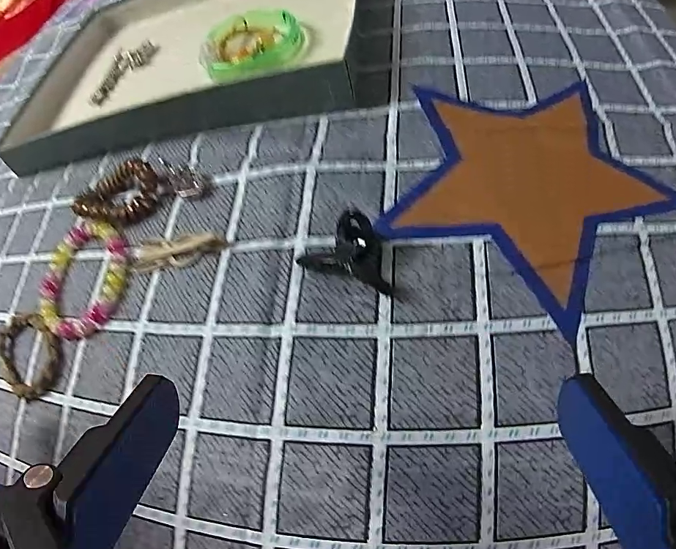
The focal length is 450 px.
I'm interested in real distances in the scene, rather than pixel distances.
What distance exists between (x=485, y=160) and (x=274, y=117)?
0.403 feet

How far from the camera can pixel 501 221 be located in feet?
0.62

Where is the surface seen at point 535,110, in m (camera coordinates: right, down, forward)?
(0.106, -0.088, 0.215)

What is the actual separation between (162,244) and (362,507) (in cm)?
16.1

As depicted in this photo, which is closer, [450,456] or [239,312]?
[450,456]

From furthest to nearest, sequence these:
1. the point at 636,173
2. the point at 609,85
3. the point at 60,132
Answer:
the point at 60,132 → the point at 609,85 → the point at 636,173

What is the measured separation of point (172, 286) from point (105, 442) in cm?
14.2

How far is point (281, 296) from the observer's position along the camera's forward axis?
0.638 feet

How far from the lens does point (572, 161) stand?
0.20 m

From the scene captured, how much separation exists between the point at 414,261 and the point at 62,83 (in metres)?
0.37

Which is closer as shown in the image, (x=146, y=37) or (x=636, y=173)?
(x=636, y=173)

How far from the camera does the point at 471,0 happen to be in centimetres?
27.9

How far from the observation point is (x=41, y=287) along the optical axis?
0.23 m

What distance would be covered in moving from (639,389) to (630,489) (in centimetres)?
9.8

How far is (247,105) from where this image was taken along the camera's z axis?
24.0cm

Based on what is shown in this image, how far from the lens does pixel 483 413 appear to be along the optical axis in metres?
0.15

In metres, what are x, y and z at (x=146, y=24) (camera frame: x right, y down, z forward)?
(-0.198, -0.248, 0.374)

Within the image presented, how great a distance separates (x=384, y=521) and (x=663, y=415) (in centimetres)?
11.2

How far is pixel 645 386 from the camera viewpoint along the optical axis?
14.0cm

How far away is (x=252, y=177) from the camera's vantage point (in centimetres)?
23.1

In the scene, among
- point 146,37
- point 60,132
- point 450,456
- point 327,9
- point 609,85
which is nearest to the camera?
point 450,456

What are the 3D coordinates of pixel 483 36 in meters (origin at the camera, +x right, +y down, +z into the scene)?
(0.094, -0.155, 0.255)

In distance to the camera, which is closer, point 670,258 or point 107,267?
point 670,258
